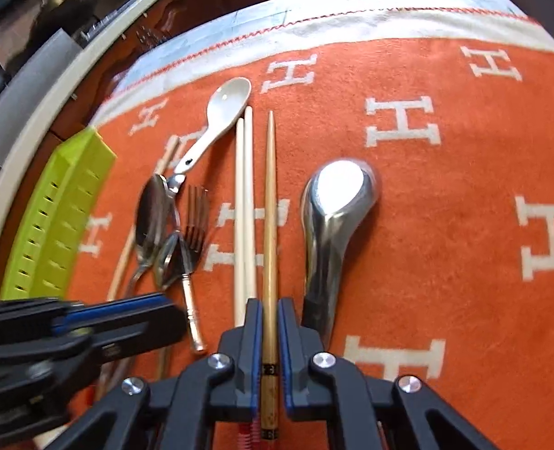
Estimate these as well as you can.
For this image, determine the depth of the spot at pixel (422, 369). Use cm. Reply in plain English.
The distance from the camera to the spot at pixel (422, 369) is 9.5 cm.

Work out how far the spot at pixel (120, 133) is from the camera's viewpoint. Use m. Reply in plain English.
The spot at pixel (120, 133) sits 0.299 m from the camera.

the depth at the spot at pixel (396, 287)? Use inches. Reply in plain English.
The depth of the spot at pixel (396, 287) is 4.6 in.

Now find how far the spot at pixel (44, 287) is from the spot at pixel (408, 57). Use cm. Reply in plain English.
The estimated distance from the spot at pixel (44, 287) to the spot at pixel (408, 57) is 36.9 cm.

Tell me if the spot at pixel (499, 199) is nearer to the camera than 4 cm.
No

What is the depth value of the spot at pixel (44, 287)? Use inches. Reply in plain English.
The camera is separated from the spot at pixel (44, 287) by 7.3 in.

